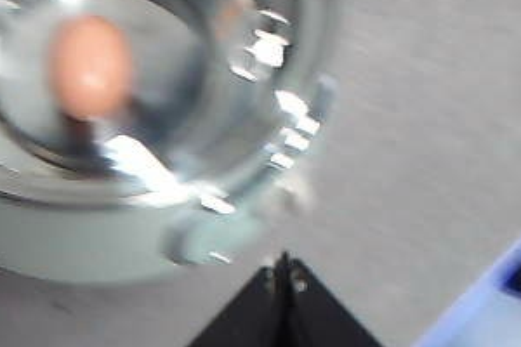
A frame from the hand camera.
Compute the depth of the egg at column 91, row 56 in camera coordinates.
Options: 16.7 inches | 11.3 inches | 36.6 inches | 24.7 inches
16.7 inches
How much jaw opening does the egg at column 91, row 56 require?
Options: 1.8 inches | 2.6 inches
1.8 inches
